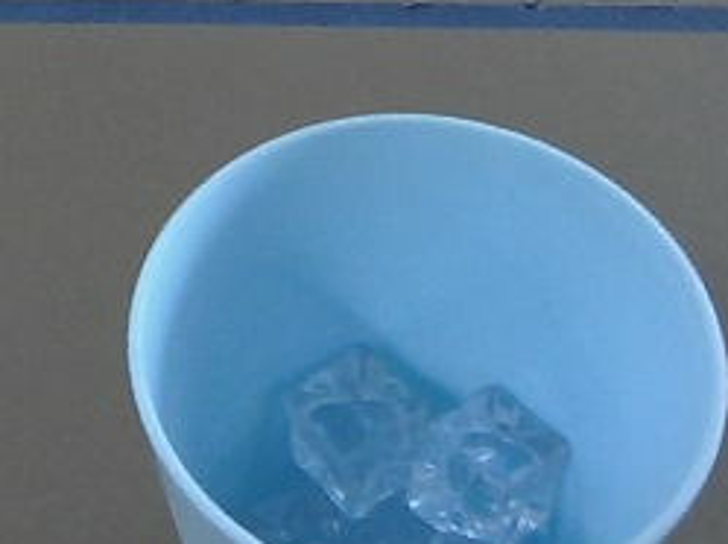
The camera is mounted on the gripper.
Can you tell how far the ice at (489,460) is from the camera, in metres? 0.22 m
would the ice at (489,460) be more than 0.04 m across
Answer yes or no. no
